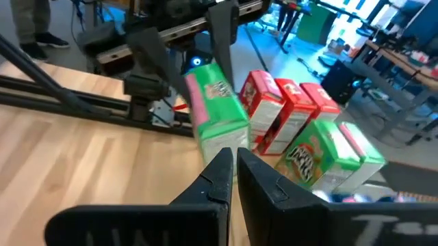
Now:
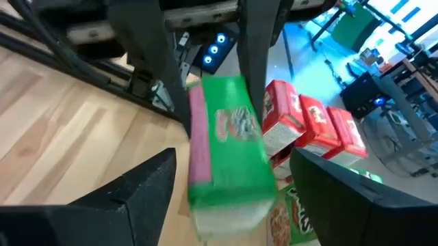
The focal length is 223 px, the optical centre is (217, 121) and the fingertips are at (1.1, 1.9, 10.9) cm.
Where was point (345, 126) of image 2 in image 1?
[317, 94]
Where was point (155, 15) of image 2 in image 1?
[155, 35]
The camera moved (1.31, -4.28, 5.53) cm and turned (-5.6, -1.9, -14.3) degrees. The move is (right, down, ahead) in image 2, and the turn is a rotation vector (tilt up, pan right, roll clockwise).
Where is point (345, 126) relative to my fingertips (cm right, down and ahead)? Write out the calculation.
In image 1: (317, 94)
Lens distortion: small
Without the rotation = (317, 94) rotated by (5.6, 1.9, 14.3) degrees = (334, 99)
Disparity in y = 99 - 126 = -27 px
Pixels from centre = 99 - 121 = -22 px
Depth = (focal length * move down - pixels from centre * move ahead) / disparity = (223 * (-4.28) - (-22) * 5.53) / (-27) = (-954.44 - (-121.66)) / (-27) = -832.78 / (-27) = 30.8 cm
Right of the camera ~ 17.9 cm
Down from the camera ~ 0.8 cm
From the fingertips = (right, down, depth) - fingertips = (17.9, 0.8, 30.8) - (1.1, 1.9, 10.9) = (16.8, -1.1, 19.9) cm
Between the fingers? no
